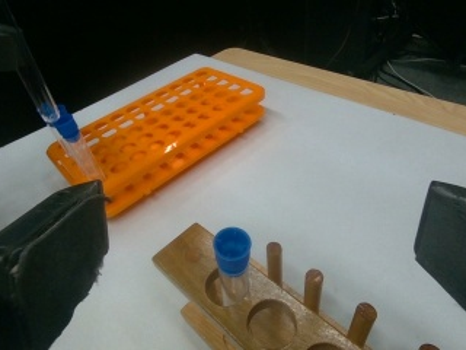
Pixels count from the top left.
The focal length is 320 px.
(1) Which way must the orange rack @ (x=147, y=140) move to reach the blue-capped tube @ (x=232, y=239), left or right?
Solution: right
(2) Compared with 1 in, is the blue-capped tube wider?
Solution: no
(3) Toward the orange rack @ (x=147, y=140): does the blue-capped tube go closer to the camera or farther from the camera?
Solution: farther
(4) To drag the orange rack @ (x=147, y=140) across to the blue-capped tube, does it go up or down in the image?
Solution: down
